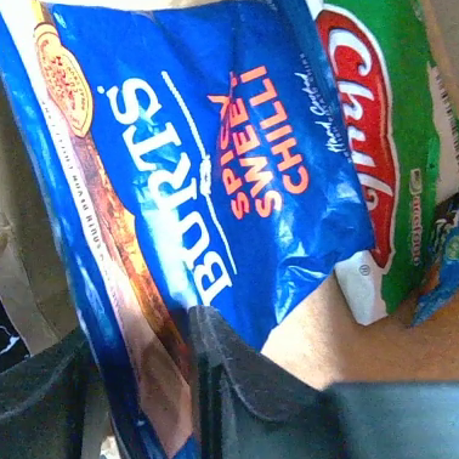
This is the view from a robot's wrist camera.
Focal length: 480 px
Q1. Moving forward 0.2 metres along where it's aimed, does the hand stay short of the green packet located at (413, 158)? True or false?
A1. false

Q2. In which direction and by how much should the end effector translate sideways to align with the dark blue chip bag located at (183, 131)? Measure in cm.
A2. right: 1

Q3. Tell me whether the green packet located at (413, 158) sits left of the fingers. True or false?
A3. false

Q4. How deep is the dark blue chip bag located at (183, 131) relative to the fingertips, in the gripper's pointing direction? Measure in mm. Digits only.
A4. 43

